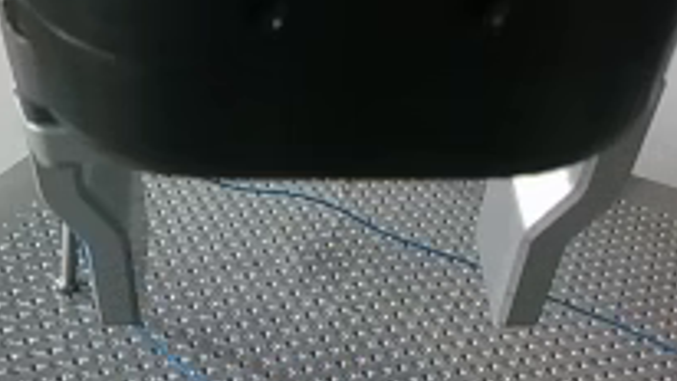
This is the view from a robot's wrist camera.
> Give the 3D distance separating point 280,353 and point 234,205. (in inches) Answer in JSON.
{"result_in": 7.7}
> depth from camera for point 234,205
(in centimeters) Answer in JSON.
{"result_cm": 87.2}
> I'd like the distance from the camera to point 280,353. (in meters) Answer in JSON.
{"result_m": 0.714}
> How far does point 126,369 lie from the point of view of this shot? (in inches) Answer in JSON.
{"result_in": 26.3}
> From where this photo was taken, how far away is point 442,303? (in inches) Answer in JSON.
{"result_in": 31.7}
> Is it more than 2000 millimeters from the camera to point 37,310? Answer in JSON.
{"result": false}
